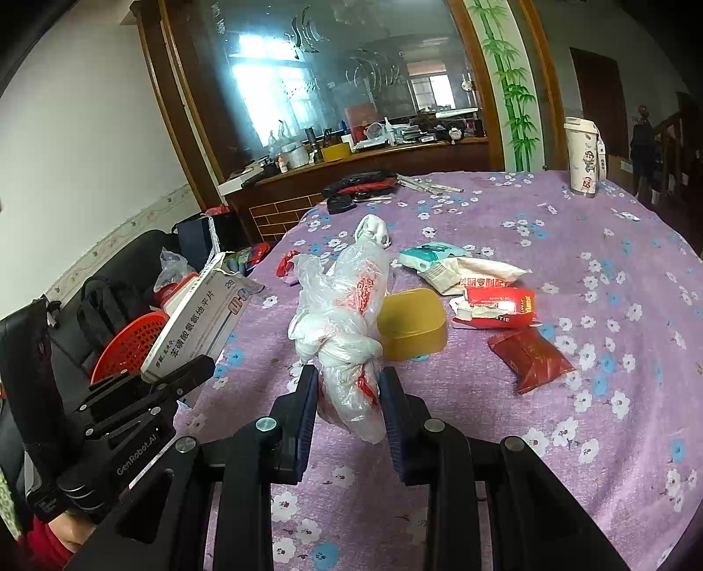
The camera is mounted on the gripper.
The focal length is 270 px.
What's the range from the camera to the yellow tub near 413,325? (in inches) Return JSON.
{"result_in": 9.2}
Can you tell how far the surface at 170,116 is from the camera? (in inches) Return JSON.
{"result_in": 38.9}
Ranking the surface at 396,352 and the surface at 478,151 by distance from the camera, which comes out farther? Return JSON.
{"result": "surface at 478,151"}
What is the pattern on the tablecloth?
It has white and blue flowers scattered over a purple background.
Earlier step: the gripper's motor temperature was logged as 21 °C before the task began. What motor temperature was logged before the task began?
The logged motor temperature was 21 °C.
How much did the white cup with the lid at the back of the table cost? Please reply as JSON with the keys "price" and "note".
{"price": null, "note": "The photo doesn't show what the cup cost, so I can't tell."}
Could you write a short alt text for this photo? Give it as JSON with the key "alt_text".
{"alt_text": "Black gripper jaws in front of a knotted plastic bag on a table with a purple cloth, with packets and other items around it."}
